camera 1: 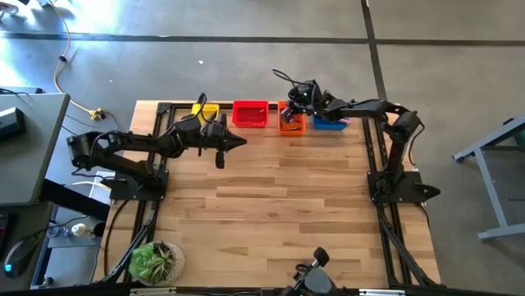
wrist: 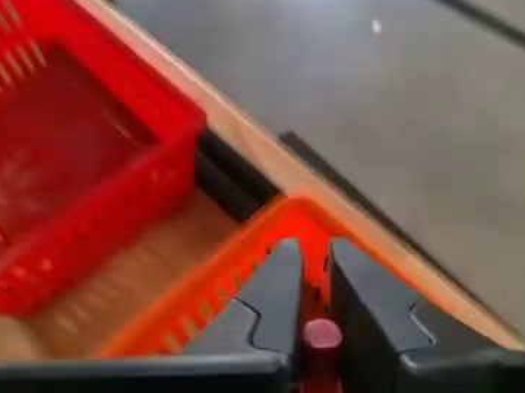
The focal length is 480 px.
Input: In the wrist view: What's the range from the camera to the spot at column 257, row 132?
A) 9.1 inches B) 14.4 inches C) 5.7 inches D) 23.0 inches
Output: A
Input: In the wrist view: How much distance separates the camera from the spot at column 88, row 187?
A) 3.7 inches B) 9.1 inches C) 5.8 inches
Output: B
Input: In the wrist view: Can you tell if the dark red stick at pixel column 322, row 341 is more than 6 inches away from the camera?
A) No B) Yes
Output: A
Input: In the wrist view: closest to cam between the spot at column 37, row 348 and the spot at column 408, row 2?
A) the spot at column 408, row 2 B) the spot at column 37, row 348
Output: B
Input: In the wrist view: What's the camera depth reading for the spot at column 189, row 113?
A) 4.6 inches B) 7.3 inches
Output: B
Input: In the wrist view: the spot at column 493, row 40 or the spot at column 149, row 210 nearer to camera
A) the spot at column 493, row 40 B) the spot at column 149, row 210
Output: B
